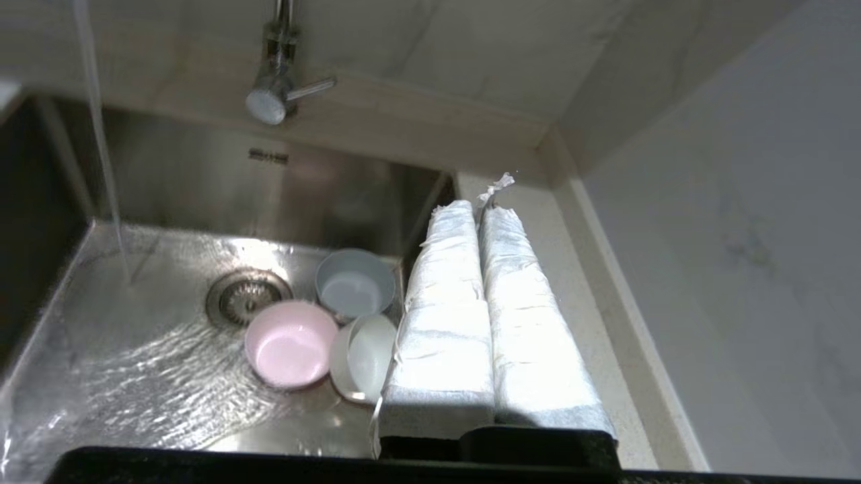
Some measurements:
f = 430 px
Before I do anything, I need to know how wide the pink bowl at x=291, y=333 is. ~4.6 in.
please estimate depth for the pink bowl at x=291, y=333 ~24.6 in.
